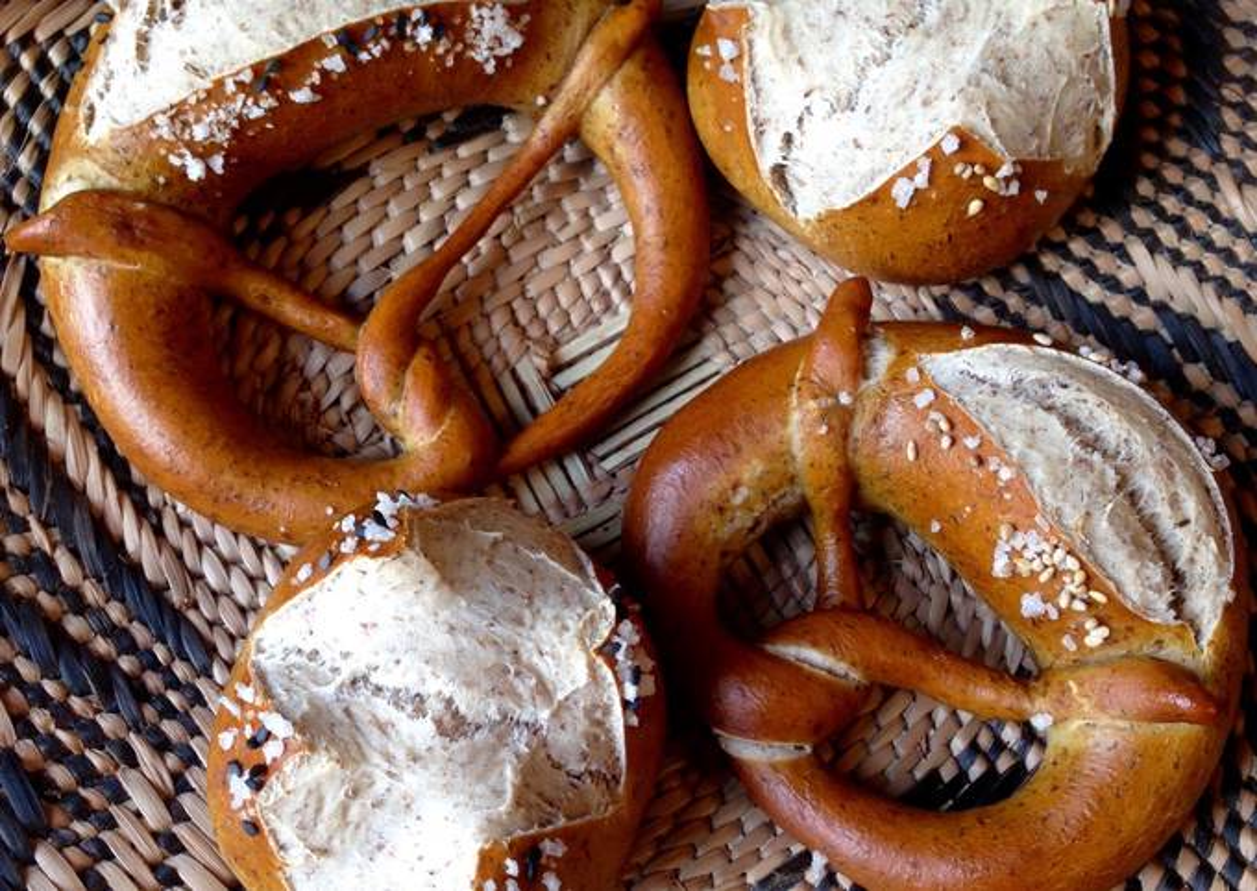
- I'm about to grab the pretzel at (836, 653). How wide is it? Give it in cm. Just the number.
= 14.0
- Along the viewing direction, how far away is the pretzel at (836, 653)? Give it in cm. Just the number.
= 47.2
